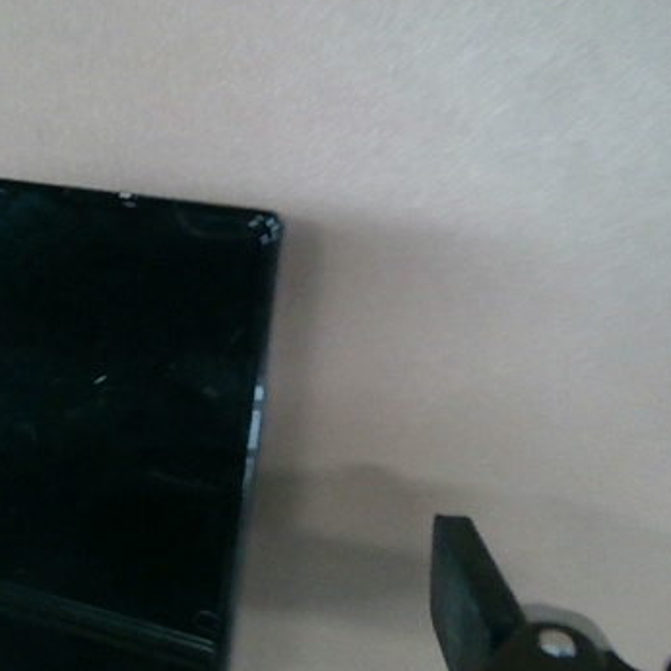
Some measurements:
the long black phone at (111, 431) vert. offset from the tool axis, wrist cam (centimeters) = 2.2 up
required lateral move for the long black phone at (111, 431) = left
